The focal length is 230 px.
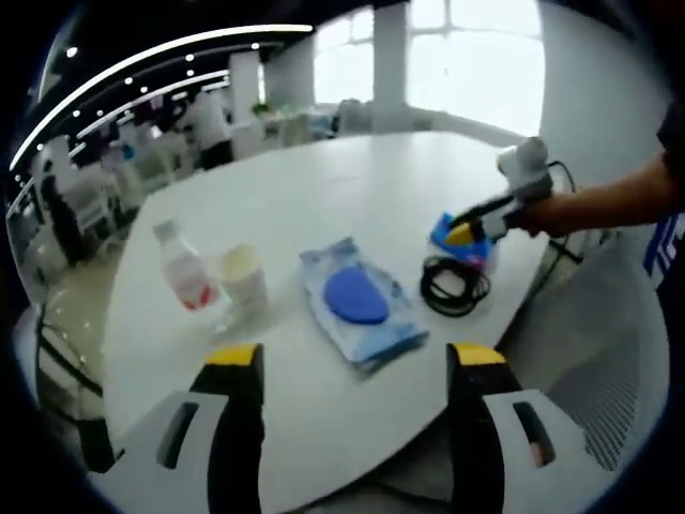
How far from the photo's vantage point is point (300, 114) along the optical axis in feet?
9.045

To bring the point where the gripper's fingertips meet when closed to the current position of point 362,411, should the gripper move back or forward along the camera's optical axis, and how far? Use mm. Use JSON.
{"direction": "forward", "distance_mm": 78}

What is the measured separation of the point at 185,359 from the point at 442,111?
2987 mm

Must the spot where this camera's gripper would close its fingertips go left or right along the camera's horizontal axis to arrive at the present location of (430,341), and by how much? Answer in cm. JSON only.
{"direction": "right", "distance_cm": 10.7}

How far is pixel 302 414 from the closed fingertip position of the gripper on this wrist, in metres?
0.153

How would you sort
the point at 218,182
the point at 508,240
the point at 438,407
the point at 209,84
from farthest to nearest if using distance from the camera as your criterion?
the point at 209,84, the point at 218,182, the point at 508,240, the point at 438,407

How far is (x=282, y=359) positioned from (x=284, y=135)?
10.824ft

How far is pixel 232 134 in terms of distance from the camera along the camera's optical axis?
238.8 cm

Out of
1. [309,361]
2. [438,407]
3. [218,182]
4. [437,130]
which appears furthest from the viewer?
[437,130]

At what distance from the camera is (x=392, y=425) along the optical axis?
0.617 ft

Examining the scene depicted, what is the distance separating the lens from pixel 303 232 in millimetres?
464

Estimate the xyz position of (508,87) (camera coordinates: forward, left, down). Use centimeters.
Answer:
(140.8, -158.4, -166.7)

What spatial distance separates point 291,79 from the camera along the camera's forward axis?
160.52 inches

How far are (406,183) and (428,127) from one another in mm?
2361

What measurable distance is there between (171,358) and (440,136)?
200.6cm

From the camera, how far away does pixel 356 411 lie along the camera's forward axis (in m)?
0.202

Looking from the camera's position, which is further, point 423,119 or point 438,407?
point 423,119

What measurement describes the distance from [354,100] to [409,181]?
2.515m

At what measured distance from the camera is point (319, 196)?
60.2 cm

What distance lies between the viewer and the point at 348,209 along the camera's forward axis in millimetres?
546

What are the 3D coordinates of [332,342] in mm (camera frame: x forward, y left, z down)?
(274, 25, 114)

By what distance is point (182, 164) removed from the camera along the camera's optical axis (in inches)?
78.49

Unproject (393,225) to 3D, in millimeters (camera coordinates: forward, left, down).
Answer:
(491, -90, -60)

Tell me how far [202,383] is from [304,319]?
23.7 centimetres

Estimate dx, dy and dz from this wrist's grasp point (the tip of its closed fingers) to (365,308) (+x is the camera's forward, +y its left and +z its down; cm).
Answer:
(17.7, -2.1, 2.6)

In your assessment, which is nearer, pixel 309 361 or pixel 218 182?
pixel 309 361

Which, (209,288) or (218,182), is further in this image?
(218,182)
